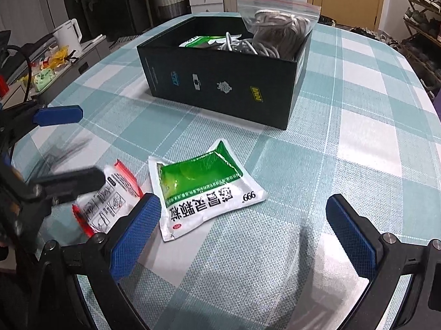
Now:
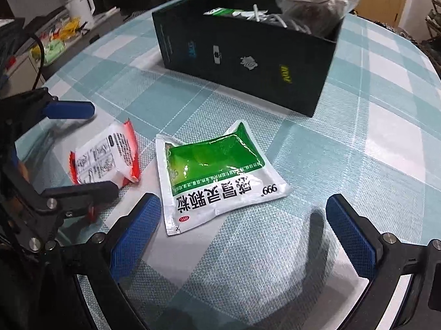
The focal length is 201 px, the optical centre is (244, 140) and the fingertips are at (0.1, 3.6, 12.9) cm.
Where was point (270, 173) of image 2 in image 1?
[248, 182]
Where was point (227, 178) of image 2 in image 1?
[211, 189]
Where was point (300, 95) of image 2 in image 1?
[271, 111]
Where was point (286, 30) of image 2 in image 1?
[253, 56]
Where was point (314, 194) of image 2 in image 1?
[290, 198]
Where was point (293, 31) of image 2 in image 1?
[259, 56]
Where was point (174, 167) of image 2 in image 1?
[166, 183]
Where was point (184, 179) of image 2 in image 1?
[175, 192]
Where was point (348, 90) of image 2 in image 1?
[320, 101]
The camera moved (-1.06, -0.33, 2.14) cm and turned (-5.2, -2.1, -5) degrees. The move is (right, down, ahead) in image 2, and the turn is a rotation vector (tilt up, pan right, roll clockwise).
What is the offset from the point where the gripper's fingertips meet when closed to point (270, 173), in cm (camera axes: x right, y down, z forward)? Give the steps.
In image 1: (248, 182)
Lens distortion: small
Corrected for the turn = (248, 182) rotated by (5.2, 2.1, 5) degrees = (252, 164)
Parallax in x = 252 - 270 = -18 px
Pixels from centre = 252 - 244 = 8 px
Depth = (focal length * move right - pixels from centre * move ahead) / parallax = (201 * (-1.06) - 8 * 2.14) / (-18) = (-213.06 - 17.12) / (-18) = -230.18 / (-18) = 12.8 cm
Right of the camera = (x - centre x) * depth / focal length = (270 - 244) * 12.8 / 201 = 1.7 cm
Down from the camera = (y - centre y) * depth / focal length = (173 - 140) * 12.8 / 201 = 2.1 cm
From the fingertips = (right, down, depth) - fingertips = (1.7, 2.1, 12.8) - (0.1, 3.6, 12.9) = (1.6, -1.5, -0.1) cm
Between the fingers? maybe
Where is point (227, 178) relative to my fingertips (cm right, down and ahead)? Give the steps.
In image 1: (211, 189)
Lens distortion: too large to triangulate
Estimated depth ~ 12.6 cm
Right of the camera = (x - centre x) * depth / focal length = (227 - 244) * 12.6 / 201 = -1.1 cm
Down from the camera = (y - centre y) * depth / focal length = (178 - 140) * 12.6 / 201 = 2.4 cm
From the fingertips = (right, down, depth) - fingertips = (-1.1, 2.4, 12.6) - (0.1, 3.6, 12.9) = (-1.2, -1.2, -0.3) cm
Between the fingers? maybe
